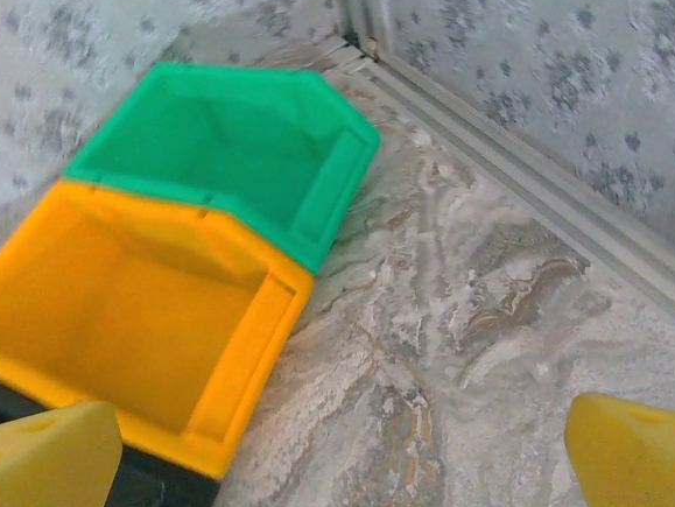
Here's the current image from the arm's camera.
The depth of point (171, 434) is 0.217m.
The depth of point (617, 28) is 0.257m.
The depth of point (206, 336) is 0.303m.
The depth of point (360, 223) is 0.328m.
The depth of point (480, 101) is 0.414m.
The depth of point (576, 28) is 0.280m.
